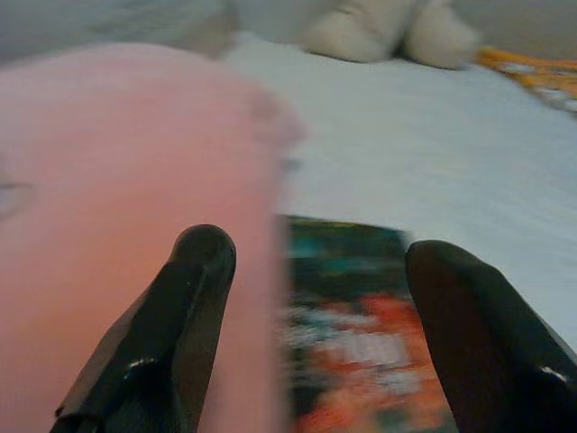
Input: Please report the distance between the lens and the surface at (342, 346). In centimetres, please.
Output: 23.4cm
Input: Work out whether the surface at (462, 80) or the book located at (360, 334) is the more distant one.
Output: The surface at (462, 80)
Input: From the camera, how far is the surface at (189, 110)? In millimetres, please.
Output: 227mm
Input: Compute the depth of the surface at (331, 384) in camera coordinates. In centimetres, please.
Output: 21.3cm
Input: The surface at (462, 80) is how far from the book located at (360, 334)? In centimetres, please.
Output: 86.7cm
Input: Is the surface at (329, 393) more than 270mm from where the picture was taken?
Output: No
